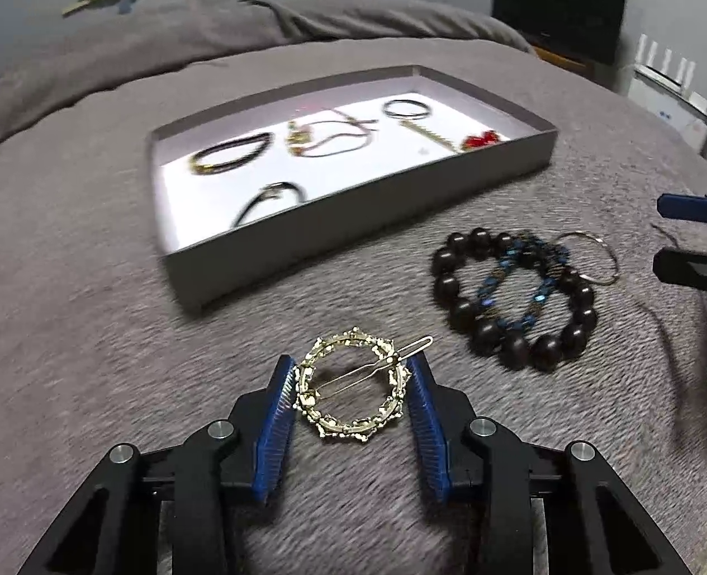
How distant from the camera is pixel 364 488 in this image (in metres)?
0.10

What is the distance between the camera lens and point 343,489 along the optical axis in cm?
9.7

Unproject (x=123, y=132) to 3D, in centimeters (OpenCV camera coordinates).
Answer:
(-27.8, -18.4, 31.6)

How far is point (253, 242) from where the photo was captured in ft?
0.48

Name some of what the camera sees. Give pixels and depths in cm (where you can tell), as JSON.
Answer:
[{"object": "round gold hair clip", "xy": [354, 389], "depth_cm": 12.5}, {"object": "dark wooden bead bracelet", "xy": [516, 298]}, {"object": "white router", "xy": [667, 83]}, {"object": "grey tray", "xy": [354, 201], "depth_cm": 16.1}, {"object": "dark screen", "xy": [560, 13]}, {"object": "thin silver bangle", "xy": [597, 259]}]

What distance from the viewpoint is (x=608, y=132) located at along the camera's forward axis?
0.33m

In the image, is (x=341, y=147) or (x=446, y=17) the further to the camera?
(x=446, y=17)

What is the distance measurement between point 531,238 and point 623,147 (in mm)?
303

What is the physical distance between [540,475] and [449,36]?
0.96 meters

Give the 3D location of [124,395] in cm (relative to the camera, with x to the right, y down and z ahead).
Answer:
(-9.8, 4.7, 11.9)

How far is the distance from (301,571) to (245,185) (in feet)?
0.74

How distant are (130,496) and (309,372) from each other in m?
0.08

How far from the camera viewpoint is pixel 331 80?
0.30 meters

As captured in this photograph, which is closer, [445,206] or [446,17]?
[445,206]

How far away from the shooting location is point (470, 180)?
0.663 feet

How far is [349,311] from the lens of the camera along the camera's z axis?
5.96 inches

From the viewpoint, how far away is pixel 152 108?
36.7 centimetres
